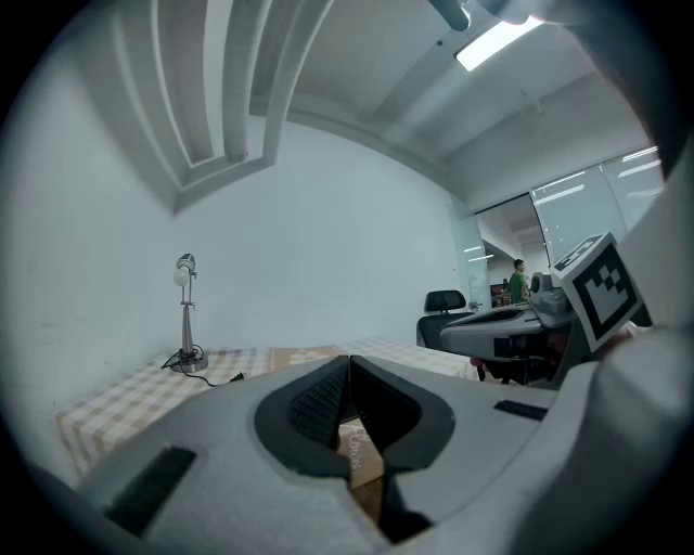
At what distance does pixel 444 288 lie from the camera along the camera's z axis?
4.828ft

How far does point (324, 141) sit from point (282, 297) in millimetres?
1256

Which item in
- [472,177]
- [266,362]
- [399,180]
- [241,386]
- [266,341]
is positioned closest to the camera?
[241,386]

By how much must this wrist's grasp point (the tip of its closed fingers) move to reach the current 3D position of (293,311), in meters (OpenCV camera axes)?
(-0.292, 0.134, 0.724)

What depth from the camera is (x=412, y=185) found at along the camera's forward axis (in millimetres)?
1512

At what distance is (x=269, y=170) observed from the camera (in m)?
0.875

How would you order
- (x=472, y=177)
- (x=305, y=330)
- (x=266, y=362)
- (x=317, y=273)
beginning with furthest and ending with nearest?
(x=472, y=177), (x=317, y=273), (x=305, y=330), (x=266, y=362)

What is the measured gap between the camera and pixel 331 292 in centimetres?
94.5

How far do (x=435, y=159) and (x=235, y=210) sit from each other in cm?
309.5

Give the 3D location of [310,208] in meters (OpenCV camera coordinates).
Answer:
(-0.225, -0.426, 0.965)

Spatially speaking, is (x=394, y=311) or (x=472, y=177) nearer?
(x=394, y=311)

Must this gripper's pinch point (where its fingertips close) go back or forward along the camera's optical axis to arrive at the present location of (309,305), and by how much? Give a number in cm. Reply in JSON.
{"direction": "forward", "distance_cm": 76.8}

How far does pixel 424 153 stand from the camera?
83.39 inches

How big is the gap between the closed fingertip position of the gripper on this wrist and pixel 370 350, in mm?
719

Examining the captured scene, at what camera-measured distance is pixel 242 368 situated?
1.686 ft

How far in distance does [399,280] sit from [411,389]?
120.2 cm

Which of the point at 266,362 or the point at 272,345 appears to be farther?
the point at 272,345

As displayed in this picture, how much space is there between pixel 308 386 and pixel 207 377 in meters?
0.623

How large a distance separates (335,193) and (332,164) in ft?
0.914

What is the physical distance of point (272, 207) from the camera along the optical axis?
85.9 cm

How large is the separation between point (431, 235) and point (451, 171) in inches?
80.36

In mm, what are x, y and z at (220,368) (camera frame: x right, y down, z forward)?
(-480, 349, 482)

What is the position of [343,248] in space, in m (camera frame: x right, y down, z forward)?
(-0.022, -0.177, 1.023)

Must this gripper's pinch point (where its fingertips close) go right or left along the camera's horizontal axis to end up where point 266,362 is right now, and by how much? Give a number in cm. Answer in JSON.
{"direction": "left", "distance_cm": 34.1}

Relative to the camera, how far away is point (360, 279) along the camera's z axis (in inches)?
41.24

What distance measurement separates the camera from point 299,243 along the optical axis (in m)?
0.904

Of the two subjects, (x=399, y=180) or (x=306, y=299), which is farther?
(x=399, y=180)
